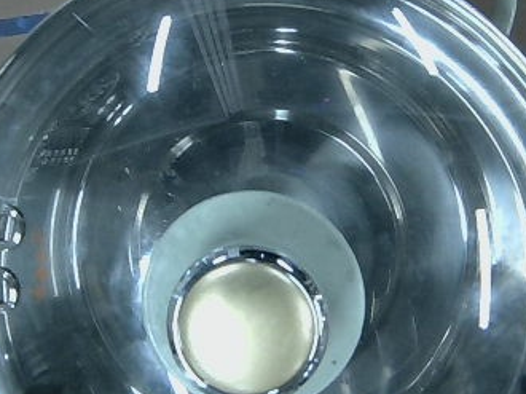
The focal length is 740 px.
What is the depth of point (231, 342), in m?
0.201
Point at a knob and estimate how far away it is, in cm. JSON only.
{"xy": [249, 330], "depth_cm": 20.0}
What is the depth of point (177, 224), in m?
0.229
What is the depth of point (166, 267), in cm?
21.7
